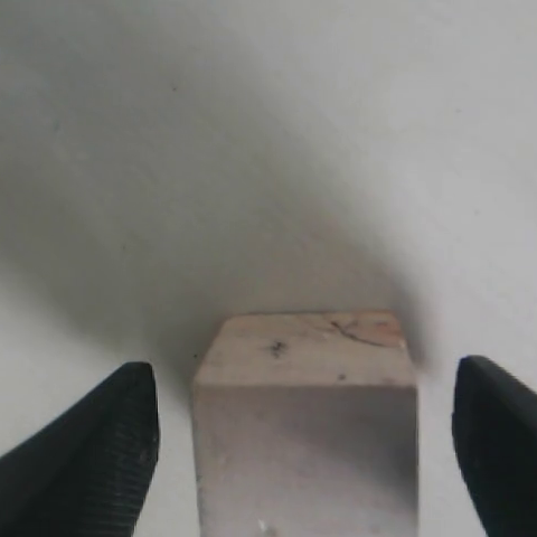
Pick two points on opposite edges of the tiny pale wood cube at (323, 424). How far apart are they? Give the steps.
True size: about 4.0 cm
Edge pixels: (192, 424), (417, 424)
Apparent size = 417 - 192 = 225 px
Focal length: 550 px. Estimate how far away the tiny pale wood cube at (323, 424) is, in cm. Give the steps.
Distance from the camera = focal length * true size / apparent size = 550 * 4.0 / 225 = 9.8 cm
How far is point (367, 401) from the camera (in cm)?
9.8
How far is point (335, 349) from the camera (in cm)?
11.1
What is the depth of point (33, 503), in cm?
6.9
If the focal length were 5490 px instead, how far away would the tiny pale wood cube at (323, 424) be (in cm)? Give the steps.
Distance from the camera = focal length * true size / apparent size = 5490 * 4.0 / 225 = 97.6 cm
